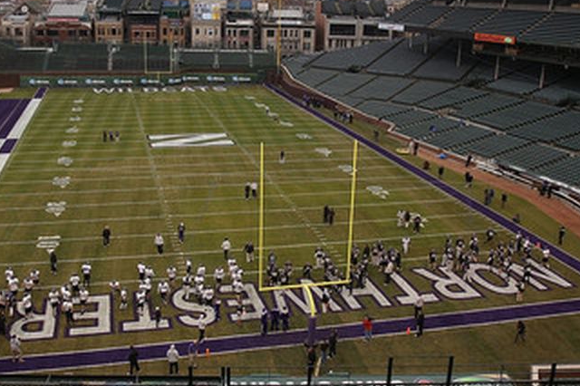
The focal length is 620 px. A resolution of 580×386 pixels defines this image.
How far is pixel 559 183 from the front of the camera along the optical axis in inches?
1495

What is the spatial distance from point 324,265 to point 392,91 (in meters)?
41.9

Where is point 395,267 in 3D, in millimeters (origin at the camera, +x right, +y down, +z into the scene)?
(4507, 3177, 27009)

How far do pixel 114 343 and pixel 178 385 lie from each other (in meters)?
10.4

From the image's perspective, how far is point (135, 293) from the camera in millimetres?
24306

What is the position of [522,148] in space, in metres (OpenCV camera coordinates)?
(16.45, -3.22, 44.44)

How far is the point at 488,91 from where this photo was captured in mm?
58033

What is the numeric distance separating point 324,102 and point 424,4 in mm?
19235

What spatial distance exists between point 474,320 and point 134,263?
14084mm

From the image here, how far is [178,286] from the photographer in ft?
81.5

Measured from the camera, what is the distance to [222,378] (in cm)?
1076

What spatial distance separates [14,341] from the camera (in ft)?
63.6

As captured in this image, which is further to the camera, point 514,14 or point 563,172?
point 514,14

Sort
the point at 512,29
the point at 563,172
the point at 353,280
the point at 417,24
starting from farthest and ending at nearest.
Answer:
the point at 417,24
the point at 512,29
the point at 563,172
the point at 353,280

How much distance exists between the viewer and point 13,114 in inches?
2302

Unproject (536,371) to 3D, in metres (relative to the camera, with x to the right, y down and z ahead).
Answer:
(6.93, 5.03, 18.05)

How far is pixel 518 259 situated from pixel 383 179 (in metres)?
13.1

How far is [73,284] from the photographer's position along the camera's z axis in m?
24.4

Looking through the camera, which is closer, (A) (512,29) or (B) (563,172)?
(B) (563,172)

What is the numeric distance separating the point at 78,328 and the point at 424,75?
53398 millimetres

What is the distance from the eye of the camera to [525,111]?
167ft

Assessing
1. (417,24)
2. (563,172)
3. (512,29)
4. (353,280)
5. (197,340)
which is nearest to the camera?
(197,340)
